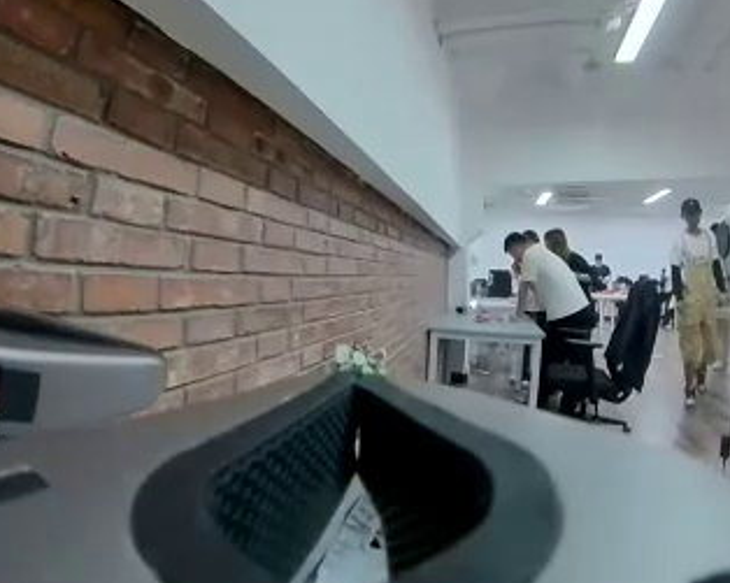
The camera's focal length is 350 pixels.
Which one is more distant from the lens: the spot at pixel (110, 147) or the spot at pixel (680, 138)?
Answer: spot at pixel (680, 138)
Which one is more distant from the lens: the spot at pixel (445, 247) or the spot at pixel (531, 252)?
Answer: spot at pixel (445, 247)
Which one is more distant from the lens: the spot at pixel (419, 340) or the spot at pixel (531, 168)?
Answer: spot at pixel (531, 168)
Distance from the spot at pixel (524, 80) to the spot at pixel (531, 168), in centimetres? A rough figure will do. Number only.
Answer: 95
Please estimate how far the spot at pixel (419, 340) lies from the spot at pixel (445, 247). (Unit: centimetres) A rough figure will do. Number only.
Answer: 127
